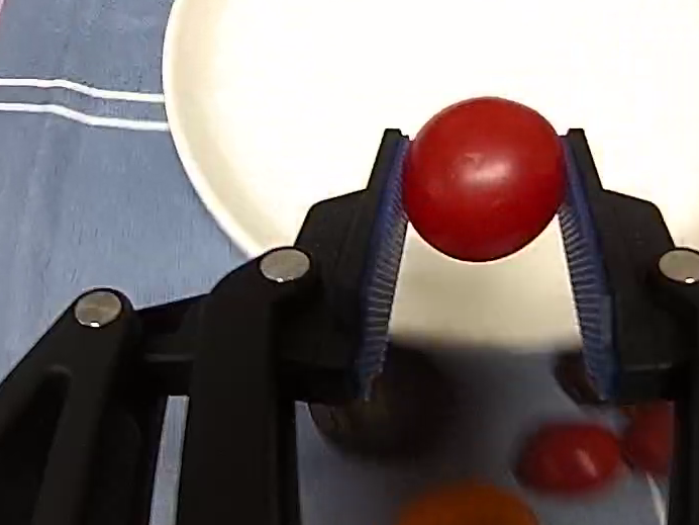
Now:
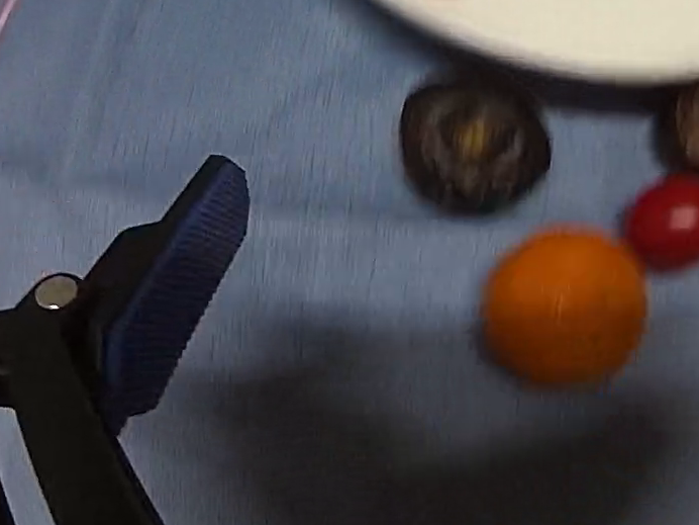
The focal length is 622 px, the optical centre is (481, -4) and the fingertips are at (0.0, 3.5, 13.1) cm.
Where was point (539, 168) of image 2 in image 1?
[437, 415]
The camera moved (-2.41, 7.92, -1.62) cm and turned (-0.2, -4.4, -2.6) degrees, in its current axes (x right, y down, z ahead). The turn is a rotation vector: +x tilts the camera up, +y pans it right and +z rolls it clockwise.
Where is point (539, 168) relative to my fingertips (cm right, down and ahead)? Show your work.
Same point in image 1: (437, 415)
Lens distortion: too large to triangulate
Estimated depth: about 17.8 cm
Right of the camera: about 1.7 cm
Down from the camera: about 5.1 cm
From the fingertips = (right, down, depth) - fingertips = (1.7, 5.1, 17.8) - (0.0, 3.5, 13.1) = (1.7, 1.6, 4.7) cm
Between the fingers? no
